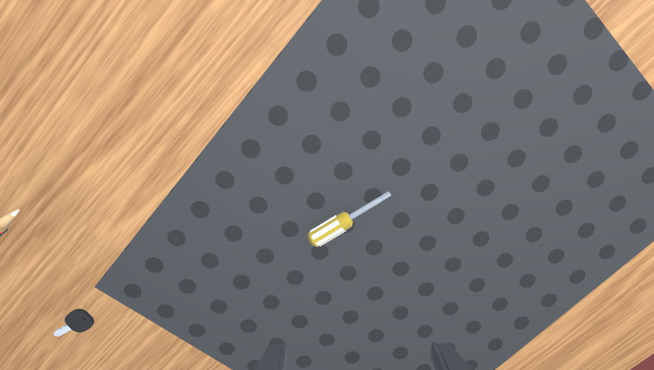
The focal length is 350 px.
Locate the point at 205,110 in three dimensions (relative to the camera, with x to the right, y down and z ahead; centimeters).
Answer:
(-10.0, -6.1, 28.4)

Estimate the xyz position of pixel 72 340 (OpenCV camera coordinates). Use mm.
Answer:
(-255, 156, 347)

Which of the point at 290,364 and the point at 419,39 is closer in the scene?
the point at 419,39

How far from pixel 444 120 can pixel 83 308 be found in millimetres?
382

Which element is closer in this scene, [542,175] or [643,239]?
[542,175]

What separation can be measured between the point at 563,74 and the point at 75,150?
0.41m

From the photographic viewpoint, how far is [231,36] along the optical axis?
0.879 feet

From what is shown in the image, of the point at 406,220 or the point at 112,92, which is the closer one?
the point at 112,92

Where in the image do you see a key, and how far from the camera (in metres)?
[76, 322], 0.337 metres

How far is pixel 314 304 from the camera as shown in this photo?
1.138 ft

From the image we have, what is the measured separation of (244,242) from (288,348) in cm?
13.0

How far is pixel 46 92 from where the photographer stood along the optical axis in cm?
27.4

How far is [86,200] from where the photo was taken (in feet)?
0.99

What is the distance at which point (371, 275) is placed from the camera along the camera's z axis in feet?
1.11

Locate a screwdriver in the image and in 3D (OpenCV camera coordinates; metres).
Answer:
[338,223], at (0.011, 0.034, 0.304)

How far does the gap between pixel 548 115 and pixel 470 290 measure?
0.18 m

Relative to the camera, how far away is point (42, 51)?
26.5 centimetres

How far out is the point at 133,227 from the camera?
0.31 m

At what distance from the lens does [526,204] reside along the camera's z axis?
12.77 inches
